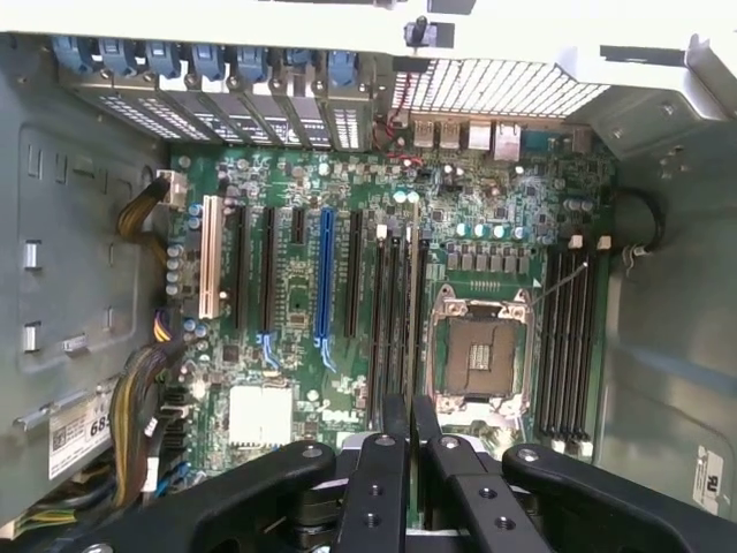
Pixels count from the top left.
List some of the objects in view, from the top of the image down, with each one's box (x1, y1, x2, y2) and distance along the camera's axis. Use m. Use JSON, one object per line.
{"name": "green motherboard", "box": [167, 132, 615, 475], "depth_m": 0.327}
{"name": "black cable bundle", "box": [116, 177, 170, 264], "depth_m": 0.255}
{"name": "black cable bundle", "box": [614, 187, 666, 255], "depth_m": 0.277}
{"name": "black memory slot", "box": [234, 206, 251, 331], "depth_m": 0.317}
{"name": "black memory slot", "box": [259, 207, 278, 333], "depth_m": 0.320}
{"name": "black expansion slot", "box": [290, 207, 306, 245], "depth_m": 0.318}
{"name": "blue expansion slot", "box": [314, 209, 336, 372], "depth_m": 0.318}
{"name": "black memory slot", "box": [344, 210, 363, 338], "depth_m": 0.321}
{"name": "black memory slot", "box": [382, 237, 402, 393], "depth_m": 0.328}
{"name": "black memory slot", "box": [367, 240, 386, 430], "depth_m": 0.329}
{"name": "black memory slot", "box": [410, 240, 430, 388], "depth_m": 0.318}
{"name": "black expansion slot", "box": [534, 250, 598, 440], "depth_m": 0.330}
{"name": "black memory slot", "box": [535, 251, 561, 435], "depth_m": 0.332}
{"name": "black memory slot", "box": [561, 252, 586, 437], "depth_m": 0.331}
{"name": "black memory slot", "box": [575, 253, 599, 440], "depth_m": 0.326}
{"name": "black cable bundle", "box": [109, 340, 184, 509], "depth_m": 0.252}

